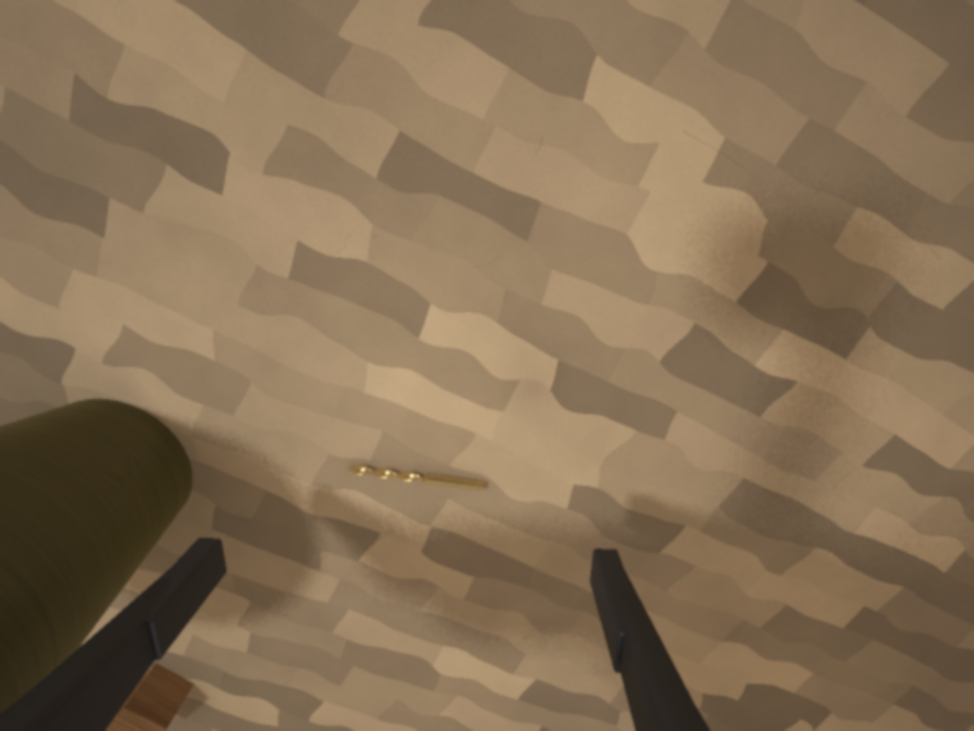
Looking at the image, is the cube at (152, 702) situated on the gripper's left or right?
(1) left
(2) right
(1)
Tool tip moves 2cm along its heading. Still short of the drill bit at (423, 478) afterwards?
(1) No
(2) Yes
(2)
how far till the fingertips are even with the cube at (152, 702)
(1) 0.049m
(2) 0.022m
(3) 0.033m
(3)
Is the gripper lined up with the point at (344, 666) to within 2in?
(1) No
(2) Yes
(1)
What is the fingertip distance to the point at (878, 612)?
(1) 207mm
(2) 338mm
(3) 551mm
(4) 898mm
(1)
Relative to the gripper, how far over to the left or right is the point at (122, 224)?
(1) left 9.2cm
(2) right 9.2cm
(1)
